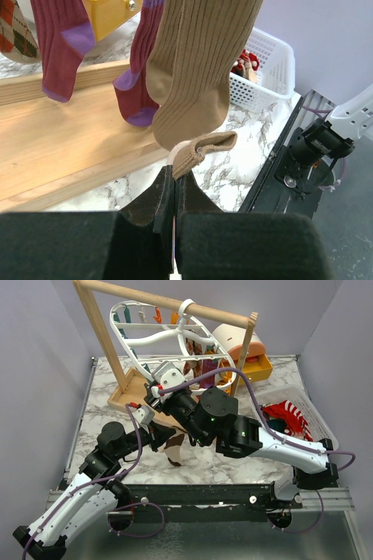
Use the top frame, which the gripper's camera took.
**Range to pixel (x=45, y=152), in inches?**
15.4 in.

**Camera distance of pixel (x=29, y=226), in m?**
0.033 m.

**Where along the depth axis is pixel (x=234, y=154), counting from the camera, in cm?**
51.9 cm.

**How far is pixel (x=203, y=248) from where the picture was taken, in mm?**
31 mm.

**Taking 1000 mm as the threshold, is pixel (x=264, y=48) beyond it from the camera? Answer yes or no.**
No.

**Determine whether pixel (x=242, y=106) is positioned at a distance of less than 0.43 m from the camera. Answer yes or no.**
No.

